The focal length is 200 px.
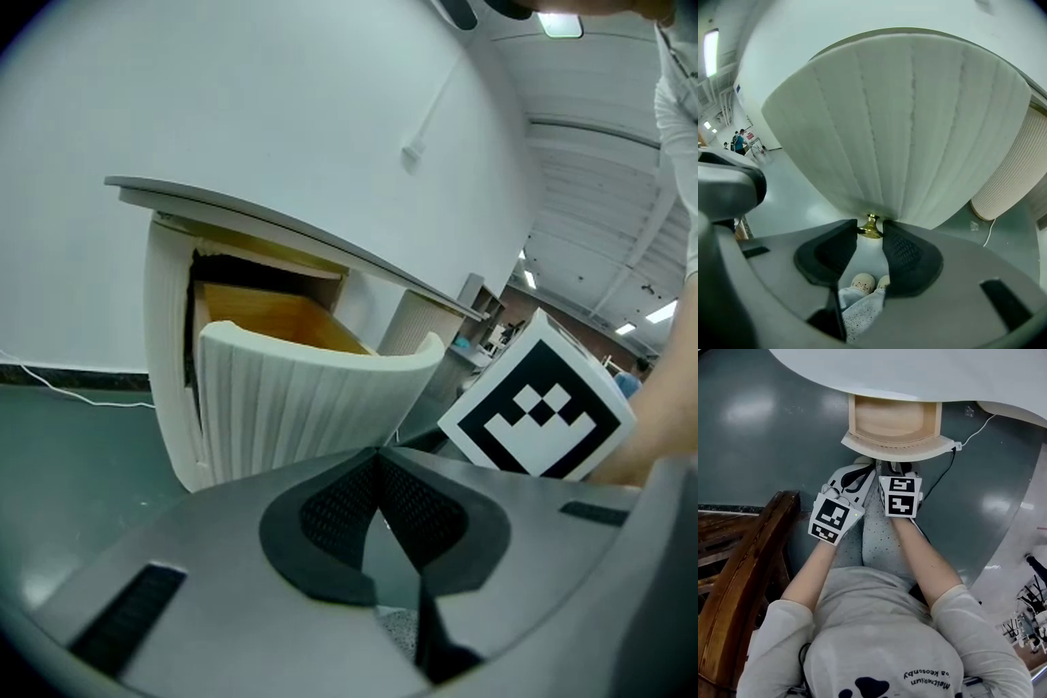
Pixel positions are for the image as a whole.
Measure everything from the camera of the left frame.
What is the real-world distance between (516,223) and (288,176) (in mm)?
1999

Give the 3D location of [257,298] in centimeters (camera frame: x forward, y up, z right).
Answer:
(32.8, 8.4, -15.2)

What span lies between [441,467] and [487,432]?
2.6 centimetres

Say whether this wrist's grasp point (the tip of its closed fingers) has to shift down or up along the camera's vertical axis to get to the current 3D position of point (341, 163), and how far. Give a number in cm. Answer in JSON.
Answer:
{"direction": "up", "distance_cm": 75.2}

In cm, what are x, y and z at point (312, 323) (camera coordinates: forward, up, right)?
(40.1, 4.9, -7.1)

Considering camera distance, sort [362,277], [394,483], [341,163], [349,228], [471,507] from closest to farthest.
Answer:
[471,507] < [394,483] < [341,163] < [349,228] < [362,277]

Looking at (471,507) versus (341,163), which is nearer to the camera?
(471,507)

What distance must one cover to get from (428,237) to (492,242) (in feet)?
2.73

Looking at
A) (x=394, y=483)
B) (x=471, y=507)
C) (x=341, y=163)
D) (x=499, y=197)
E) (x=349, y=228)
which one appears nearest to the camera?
(x=471, y=507)

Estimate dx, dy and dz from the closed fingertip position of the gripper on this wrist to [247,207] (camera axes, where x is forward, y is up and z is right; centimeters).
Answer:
(2.3, 15.8, -10.0)

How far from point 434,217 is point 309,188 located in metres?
0.70

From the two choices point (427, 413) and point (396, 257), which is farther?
point (427, 413)

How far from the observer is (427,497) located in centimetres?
6.3

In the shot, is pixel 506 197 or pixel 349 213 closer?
pixel 349 213

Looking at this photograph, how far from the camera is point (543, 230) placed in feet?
6.91

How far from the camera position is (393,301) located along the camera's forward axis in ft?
3.68

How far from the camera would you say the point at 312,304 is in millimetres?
399

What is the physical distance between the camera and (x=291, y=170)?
573 millimetres

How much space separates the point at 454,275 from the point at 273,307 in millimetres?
1384

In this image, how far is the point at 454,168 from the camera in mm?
814

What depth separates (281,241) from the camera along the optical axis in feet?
0.57

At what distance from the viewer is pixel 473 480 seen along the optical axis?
6.0 cm

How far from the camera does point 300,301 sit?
15.36 inches

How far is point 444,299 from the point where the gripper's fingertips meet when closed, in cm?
52.1

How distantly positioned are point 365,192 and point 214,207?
32.27 inches

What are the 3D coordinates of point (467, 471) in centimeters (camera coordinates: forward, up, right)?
(6.7, -5.0, 4.6)

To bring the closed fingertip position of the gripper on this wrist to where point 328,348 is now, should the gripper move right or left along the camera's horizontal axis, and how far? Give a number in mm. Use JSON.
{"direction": "left", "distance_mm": 59}
